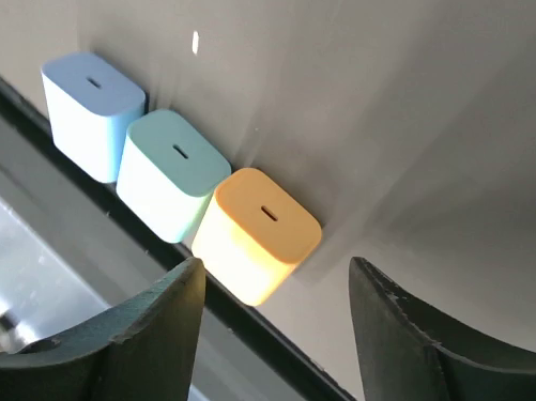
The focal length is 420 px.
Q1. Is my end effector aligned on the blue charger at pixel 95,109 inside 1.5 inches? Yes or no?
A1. no

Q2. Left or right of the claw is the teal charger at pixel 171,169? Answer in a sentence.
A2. To center on the teal charger at pixel 171,169, the arm must translate left.

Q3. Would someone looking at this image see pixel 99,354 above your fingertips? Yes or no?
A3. No.

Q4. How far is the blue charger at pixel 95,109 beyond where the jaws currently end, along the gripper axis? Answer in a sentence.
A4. The blue charger at pixel 95,109 lies ahead of the gripper tips, along the gripper axis, by 2.4 inches.

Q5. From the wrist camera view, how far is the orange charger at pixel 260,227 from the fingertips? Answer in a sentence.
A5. The orange charger at pixel 260,227 lies roughly 0.6 inches from the fingertips.

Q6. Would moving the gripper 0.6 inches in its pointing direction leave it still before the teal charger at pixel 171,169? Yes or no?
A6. yes

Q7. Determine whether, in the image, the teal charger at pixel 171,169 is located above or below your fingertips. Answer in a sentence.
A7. In the image, the teal charger at pixel 171,169 is above the fingertips.

